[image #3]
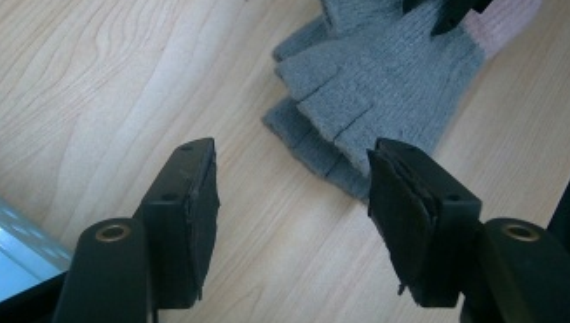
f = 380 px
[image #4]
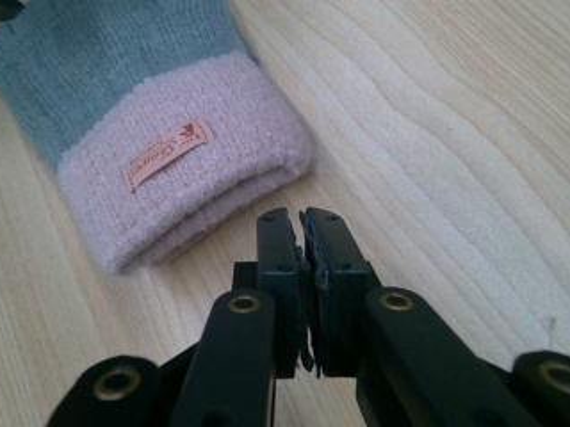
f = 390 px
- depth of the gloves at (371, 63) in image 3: 18.9 cm
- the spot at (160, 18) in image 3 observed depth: 22.5 cm
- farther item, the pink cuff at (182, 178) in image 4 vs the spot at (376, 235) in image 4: The spot at (376, 235) in image 4
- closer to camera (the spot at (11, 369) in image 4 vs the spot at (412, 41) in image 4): The spot at (11, 369) in image 4
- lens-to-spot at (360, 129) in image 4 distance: 15.8 cm
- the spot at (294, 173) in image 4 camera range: 14.1 cm
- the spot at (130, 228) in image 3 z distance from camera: 7.4 cm
